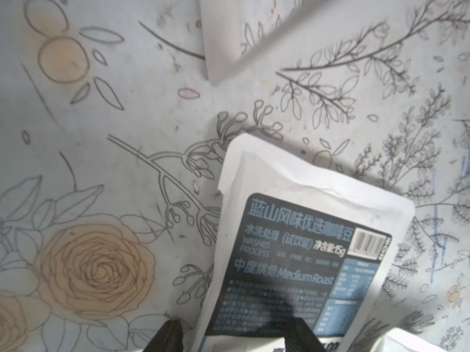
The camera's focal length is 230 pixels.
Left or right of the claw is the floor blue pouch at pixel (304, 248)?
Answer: Right, as far as I can tell.
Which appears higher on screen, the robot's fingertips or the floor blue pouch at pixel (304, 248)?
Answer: The floor blue pouch at pixel (304, 248) is higher in the image.
